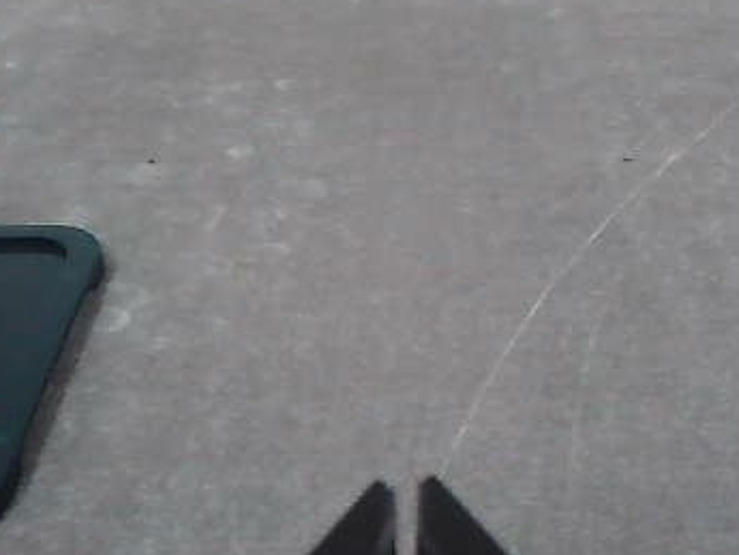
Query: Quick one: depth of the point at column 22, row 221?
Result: Looks like 40.4 cm.
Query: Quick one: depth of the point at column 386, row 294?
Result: Looks like 36.2 cm.
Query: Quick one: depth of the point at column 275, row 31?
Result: Looks like 59.2 cm.
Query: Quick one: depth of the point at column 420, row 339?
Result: Looks like 33.9 cm.
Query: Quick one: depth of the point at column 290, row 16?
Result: Looks like 61.4 cm.
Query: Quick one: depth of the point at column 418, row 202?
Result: Looks like 42.0 cm.
